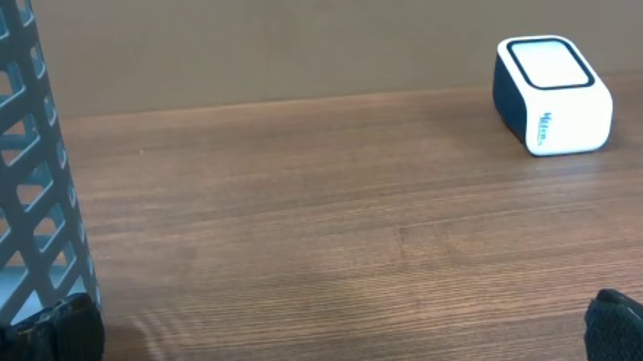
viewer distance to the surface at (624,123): 50.2 cm.
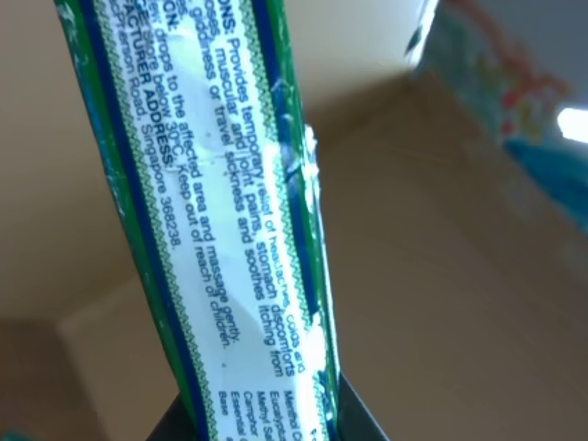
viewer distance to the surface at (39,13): 27.3 cm.
